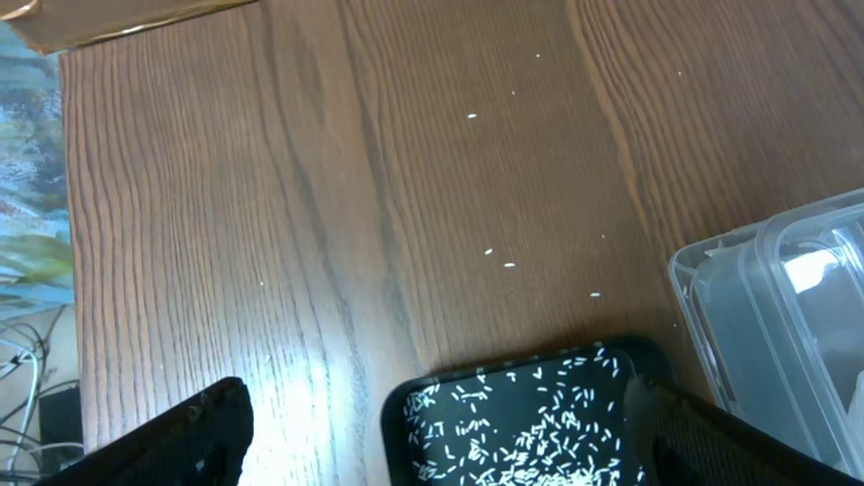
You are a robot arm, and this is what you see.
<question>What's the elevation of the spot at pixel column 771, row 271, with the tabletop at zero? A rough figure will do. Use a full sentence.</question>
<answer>The spot at pixel column 771, row 271 is 107 millimetres above the tabletop.</answer>
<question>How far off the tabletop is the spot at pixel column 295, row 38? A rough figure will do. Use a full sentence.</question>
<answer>Relative to the tabletop, the height of the spot at pixel column 295, row 38 is 0 millimetres.</answer>
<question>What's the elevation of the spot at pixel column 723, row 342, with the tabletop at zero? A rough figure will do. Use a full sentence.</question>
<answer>Measured up from the tabletop, the spot at pixel column 723, row 342 is at 17 millimetres.</answer>
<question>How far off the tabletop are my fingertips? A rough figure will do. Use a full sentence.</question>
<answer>The tool tip's height over the tabletop is 234 millimetres.</answer>
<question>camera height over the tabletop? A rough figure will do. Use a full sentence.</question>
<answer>The camera is 334 millimetres above the tabletop.</answer>
